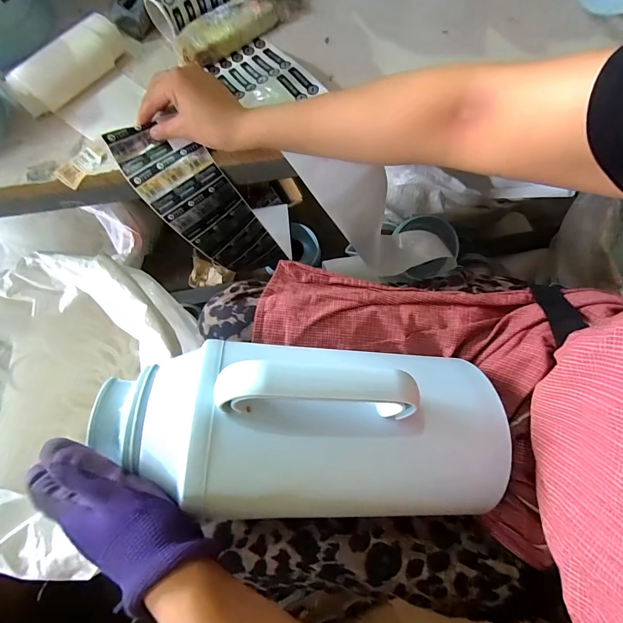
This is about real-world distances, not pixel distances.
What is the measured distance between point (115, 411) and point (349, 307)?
25.0 cm

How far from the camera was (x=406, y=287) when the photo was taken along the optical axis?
1.430ft

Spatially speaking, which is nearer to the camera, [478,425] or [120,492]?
[120,492]

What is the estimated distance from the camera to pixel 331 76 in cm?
45.3

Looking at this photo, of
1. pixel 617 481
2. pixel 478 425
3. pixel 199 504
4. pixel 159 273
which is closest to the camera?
pixel 617 481

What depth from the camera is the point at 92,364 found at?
0.55 metres

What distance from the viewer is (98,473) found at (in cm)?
23.8

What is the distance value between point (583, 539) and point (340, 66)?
21.74 inches

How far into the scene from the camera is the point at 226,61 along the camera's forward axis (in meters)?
0.46

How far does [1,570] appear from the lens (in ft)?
1.26

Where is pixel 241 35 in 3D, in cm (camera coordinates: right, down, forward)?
(-9.1, -36.3, 45.4)

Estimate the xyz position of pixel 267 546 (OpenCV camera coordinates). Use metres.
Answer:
(-0.041, 0.222, 0.322)

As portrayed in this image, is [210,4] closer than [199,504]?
No

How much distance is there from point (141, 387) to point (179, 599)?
0.16 m

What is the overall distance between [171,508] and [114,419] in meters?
0.09

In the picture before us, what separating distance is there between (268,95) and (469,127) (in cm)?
27.0

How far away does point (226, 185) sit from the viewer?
454 millimetres

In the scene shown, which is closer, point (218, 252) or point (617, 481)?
point (617, 481)

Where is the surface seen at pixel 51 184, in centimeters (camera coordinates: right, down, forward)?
(-30.9, -15.1, 41.8)

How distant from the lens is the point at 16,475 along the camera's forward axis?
531 mm

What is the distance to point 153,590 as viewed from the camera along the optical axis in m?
0.22

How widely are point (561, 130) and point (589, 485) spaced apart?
239 millimetres

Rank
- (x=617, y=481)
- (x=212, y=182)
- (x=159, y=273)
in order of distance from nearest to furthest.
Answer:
(x=617, y=481)
(x=212, y=182)
(x=159, y=273)
